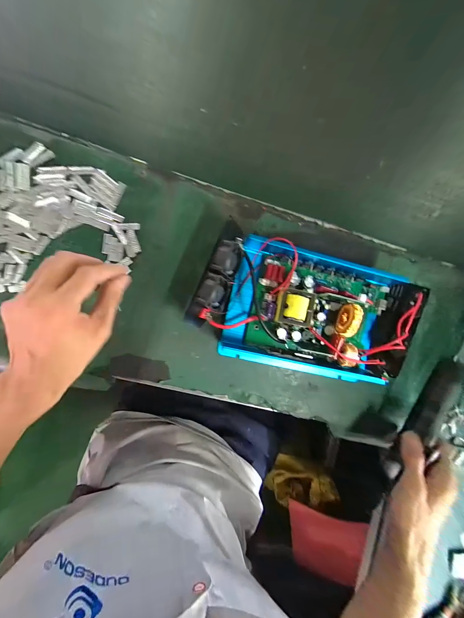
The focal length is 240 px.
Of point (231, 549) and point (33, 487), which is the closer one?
point (231, 549)

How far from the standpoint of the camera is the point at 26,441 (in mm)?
957

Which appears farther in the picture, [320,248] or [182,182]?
[320,248]

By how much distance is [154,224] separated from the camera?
0.318 metres

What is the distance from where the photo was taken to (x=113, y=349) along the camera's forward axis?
0.315m

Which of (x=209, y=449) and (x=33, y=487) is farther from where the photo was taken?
(x=33, y=487)

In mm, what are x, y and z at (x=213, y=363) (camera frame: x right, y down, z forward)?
(-25, 75, 333)

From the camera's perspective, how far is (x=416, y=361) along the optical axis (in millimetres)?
369

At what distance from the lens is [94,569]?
206 millimetres

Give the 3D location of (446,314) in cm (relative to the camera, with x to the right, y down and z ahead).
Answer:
(34.8, 0.9, 39.0)

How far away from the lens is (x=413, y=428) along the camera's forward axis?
1.040ft

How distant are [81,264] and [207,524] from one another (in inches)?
13.97

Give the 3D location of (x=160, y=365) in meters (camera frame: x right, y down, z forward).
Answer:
(-0.096, 0.075, 0.323)

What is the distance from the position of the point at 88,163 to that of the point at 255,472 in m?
0.569

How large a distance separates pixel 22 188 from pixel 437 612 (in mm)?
806

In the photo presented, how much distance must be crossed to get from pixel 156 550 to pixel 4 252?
377 mm

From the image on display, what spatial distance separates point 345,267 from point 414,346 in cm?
18.6

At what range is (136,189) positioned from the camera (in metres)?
0.312

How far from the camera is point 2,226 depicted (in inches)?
11.51

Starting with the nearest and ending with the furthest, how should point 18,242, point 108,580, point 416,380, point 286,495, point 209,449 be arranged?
point 108,580 < point 18,242 < point 416,380 < point 209,449 < point 286,495

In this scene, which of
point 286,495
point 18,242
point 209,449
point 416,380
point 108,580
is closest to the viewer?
point 108,580

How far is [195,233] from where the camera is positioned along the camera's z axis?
1.060 feet

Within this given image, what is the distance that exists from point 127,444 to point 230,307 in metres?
0.274
